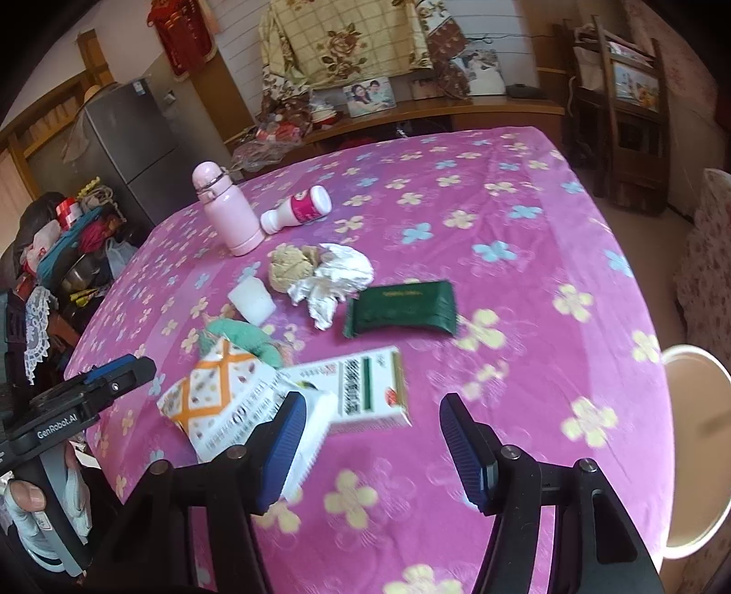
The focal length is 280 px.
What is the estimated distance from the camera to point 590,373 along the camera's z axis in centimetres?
15.7

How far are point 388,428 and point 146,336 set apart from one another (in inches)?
18.44

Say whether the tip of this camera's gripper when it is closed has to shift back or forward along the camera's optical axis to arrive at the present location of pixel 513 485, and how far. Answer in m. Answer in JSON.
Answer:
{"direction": "back", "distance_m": 0.070}

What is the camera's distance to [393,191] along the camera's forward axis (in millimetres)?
399

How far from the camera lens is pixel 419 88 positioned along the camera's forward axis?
1104 millimetres

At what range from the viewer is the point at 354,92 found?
112.1cm

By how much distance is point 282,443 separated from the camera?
86mm

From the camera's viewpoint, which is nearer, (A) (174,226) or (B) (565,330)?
(B) (565,330)

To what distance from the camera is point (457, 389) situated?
18.8 cm

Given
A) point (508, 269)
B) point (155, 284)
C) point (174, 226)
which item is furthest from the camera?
point (174, 226)

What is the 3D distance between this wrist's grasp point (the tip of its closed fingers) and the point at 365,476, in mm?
77

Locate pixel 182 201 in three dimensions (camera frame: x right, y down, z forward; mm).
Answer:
(-1298, -833, 1487)

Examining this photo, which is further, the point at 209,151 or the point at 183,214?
the point at 209,151

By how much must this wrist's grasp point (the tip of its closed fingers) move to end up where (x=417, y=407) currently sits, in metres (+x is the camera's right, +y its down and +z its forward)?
(0.032, 0.023, 0.060)

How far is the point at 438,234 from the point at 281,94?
4.859ft

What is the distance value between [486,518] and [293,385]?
5.99 inches

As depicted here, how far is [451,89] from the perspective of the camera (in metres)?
0.965

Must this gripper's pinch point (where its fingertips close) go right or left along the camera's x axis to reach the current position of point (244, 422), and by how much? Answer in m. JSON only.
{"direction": "left", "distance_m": 0.085}

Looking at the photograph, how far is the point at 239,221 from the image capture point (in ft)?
1.253

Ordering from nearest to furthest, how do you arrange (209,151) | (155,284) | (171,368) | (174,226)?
(171,368)
(155,284)
(174,226)
(209,151)

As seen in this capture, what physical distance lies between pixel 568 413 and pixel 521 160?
42.7cm

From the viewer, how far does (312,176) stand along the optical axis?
1.872 feet

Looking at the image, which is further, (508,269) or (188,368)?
(188,368)

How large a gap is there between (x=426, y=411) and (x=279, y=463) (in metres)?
0.126

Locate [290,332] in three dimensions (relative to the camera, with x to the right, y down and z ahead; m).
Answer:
(-0.080, 0.010, 0.274)

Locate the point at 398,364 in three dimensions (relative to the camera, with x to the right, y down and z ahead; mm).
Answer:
(19, 28, 186)

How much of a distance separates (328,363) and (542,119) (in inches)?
54.60
